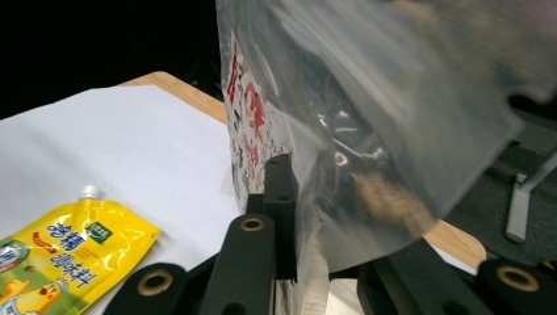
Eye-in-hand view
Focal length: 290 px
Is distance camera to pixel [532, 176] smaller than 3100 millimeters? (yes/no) yes
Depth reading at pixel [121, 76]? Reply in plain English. Around 1274 millimeters.
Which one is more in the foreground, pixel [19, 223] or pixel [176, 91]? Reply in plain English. Going with pixel [19, 223].
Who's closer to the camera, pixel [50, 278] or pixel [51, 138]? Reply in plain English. Pixel [50, 278] is nearer.
